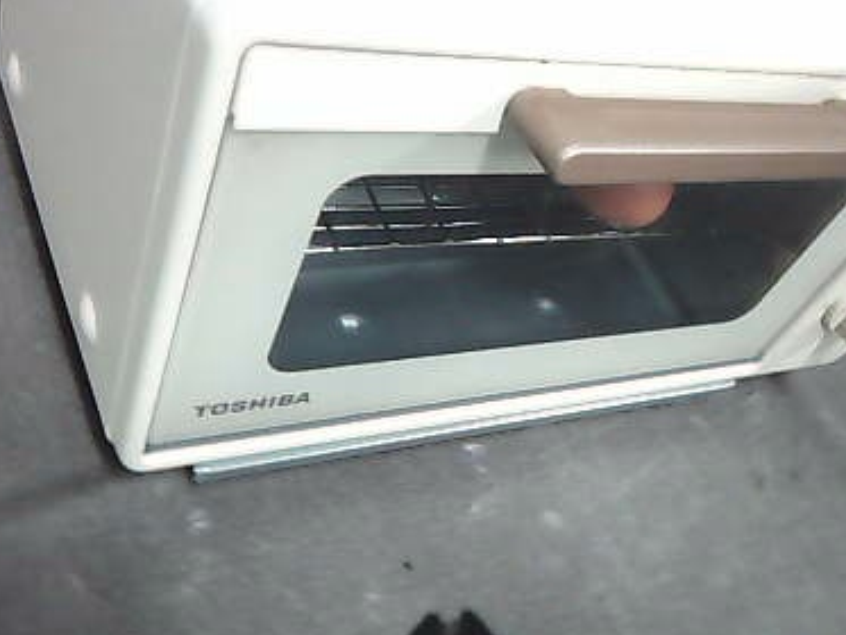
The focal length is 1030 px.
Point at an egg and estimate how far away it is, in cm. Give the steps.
Position in the image: (627, 205)
Opposite edges: (586, 207), (667, 207)
Apparent size = 667 - 586 = 81 px
Actual size: about 2.9 cm
Depth = focal length * actual size / apparent size = 1030 * 2.9 / 81 = 36.9 cm
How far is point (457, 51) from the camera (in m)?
0.249
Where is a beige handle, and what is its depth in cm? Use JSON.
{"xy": [701, 137], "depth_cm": 28.5}
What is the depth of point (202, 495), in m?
0.382
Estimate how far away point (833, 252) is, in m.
0.431
